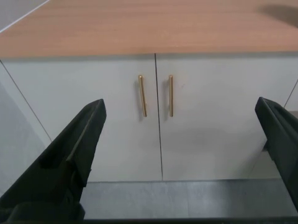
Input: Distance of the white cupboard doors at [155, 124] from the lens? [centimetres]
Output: 70.2 centimetres
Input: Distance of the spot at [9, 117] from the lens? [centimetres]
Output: 63.6 centimetres
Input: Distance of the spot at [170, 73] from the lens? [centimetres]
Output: 54.6 centimetres
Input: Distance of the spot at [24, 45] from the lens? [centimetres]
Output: 54.2 centimetres
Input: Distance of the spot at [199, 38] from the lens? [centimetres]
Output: 51.2 centimetres
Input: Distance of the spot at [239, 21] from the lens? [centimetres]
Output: 61.4 centimetres
